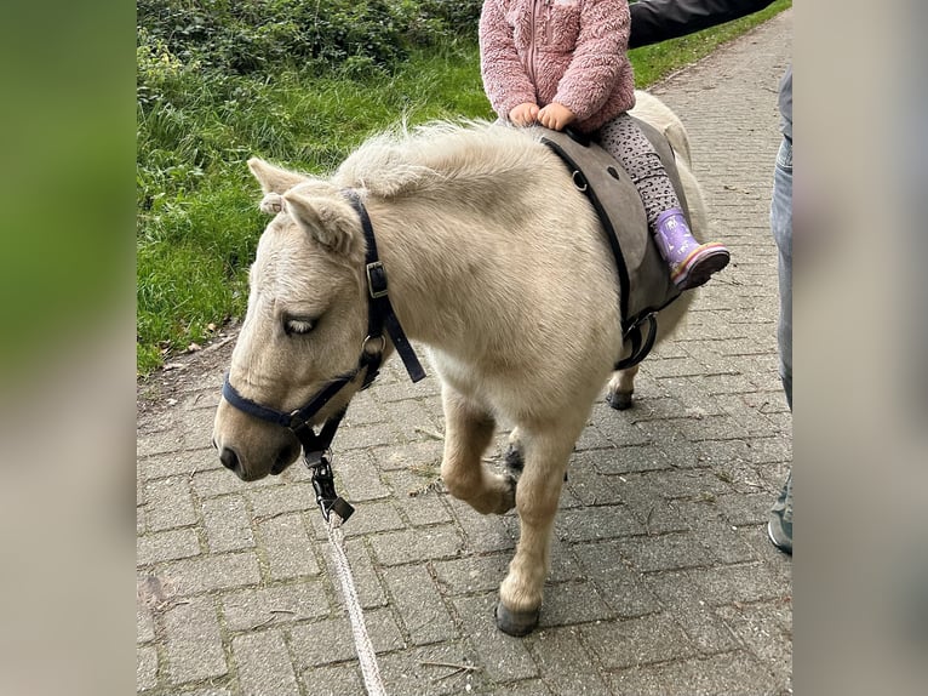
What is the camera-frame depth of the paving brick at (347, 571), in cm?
272.9
